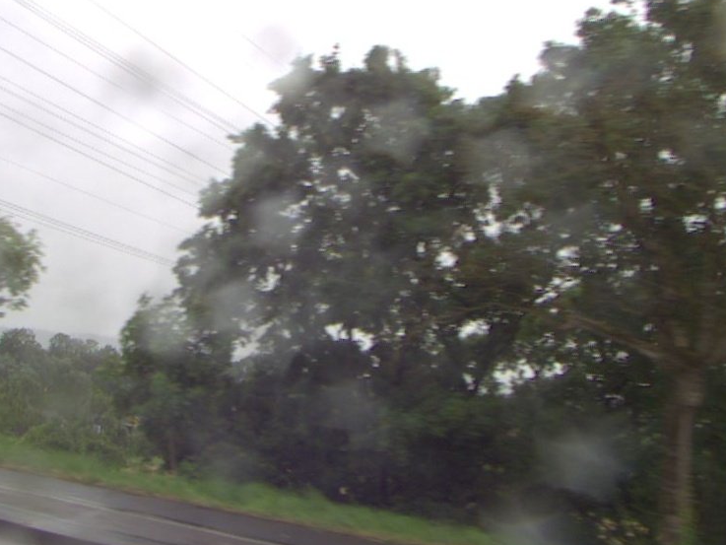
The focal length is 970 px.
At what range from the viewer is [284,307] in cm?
2179

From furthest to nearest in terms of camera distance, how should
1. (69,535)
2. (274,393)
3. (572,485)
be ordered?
(274,393), (572,485), (69,535)

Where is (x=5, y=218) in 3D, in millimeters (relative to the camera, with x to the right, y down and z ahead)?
(-5650, -883, 14915)

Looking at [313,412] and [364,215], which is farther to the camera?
[313,412]

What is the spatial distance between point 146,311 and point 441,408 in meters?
5.70

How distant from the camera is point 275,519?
11559 mm

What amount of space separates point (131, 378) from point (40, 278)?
108 inches

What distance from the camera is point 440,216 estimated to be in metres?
14.9

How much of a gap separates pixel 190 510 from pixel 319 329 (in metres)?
7.68

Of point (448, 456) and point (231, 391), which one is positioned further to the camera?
point (231, 391)

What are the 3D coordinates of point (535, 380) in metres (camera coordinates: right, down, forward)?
(4.09, 2.57, 24.79)

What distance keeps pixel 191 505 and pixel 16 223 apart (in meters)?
6.03

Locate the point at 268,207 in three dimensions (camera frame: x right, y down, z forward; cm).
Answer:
(-171, -111, 1755)

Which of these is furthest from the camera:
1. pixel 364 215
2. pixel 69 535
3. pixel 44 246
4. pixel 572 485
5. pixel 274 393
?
pixel 274 393

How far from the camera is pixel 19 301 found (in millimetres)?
14843

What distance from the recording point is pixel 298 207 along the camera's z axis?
1689 centimetres

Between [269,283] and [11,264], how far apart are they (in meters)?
7.58

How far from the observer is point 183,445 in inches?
642

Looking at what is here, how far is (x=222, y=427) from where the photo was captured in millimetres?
18630

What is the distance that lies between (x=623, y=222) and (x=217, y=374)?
7.63 m

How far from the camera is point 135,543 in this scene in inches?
348

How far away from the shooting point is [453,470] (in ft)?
53.4

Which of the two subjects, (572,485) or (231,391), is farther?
(231,391)
